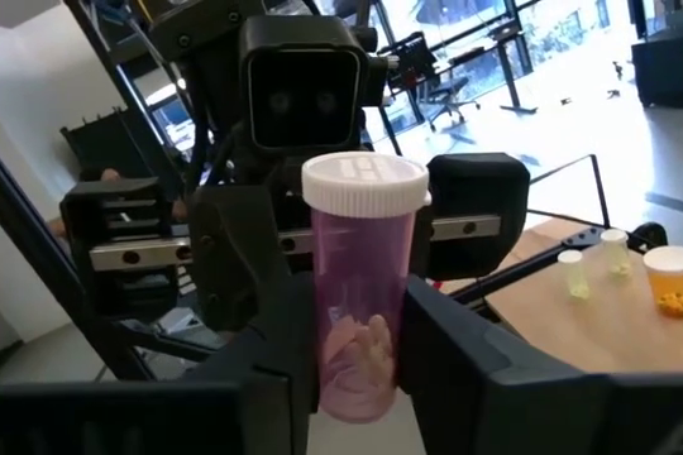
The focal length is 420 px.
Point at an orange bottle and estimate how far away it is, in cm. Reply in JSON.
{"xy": [676, 281], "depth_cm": 41.5}
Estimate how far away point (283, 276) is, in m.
0.13
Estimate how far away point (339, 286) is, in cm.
8.7
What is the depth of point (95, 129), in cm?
425.8
